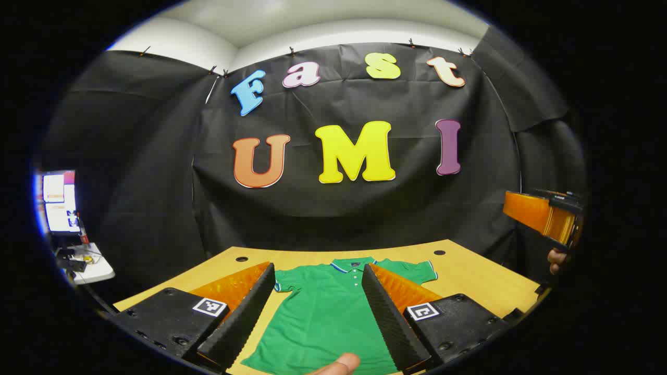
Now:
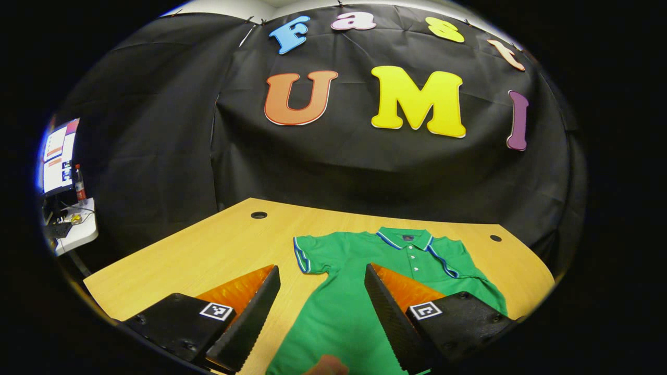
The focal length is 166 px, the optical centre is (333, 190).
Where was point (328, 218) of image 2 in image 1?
[294, 257]
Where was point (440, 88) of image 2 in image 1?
[370, 139]
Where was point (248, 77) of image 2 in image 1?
[217, 140]
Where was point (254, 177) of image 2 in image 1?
[233, 230]
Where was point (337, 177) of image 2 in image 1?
[298, 225]
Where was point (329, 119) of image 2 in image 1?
[286, 179]
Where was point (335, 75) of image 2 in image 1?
[288, 138]
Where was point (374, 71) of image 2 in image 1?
[317, 132]
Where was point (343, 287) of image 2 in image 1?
[305, 301]
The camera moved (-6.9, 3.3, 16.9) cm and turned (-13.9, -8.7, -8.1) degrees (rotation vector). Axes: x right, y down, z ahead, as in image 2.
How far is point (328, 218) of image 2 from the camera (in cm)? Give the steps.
Match in image 1: (294, 257)
Lens distortion: too large to triangulate
Depth by eye ≈ 52.1 cm
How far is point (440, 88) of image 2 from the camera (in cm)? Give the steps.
Match in image 1: (370, 139)
Lens distortion: too large to triangulate
Depth by eye ≈ 37.3 cm
